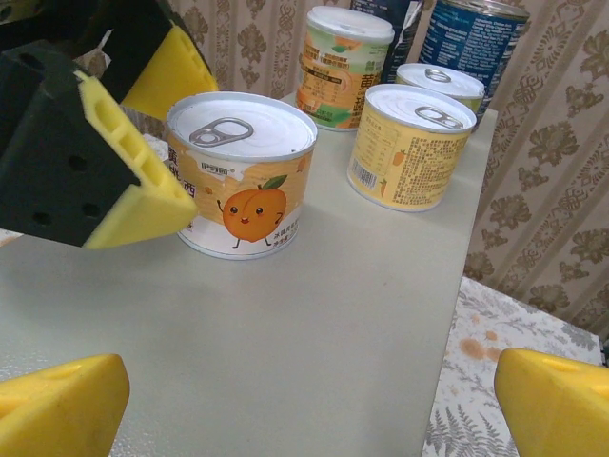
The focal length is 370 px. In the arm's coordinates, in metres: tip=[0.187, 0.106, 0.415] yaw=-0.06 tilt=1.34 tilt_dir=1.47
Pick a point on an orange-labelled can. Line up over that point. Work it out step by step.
Orange-labelled can: at (243, 172)
Spot straight below the gripper: (286, 456)
Gap right in the image ≈ -0.029 m
Gap up in the image ≈ 0.092 m
Image right, in the arm's axes = (cos(yaw), sin(yaw)) = (cos(-0.06), sin(-0.06)) = (0.998, -0.060)
Image up, in the arm's axes = (-sin(yaw), cos(yaw)) = (0.060, 0.998)
Move = gap right × image right + gap up × image up = -0.029 × (0.998, -0.060) + 0.092 × (0.060, 0.998) = (-0.023, 0.094) m
New position = tip + move = (0.187, 0.106) + (-0.023, 0.094) = (0.164, 0.200) m
Length of the move = √((-0.023)² + 0.094²) = 0.097 m
Lined up before the move (within 0.02 m)? 0.097 ≥ 0.02, so no
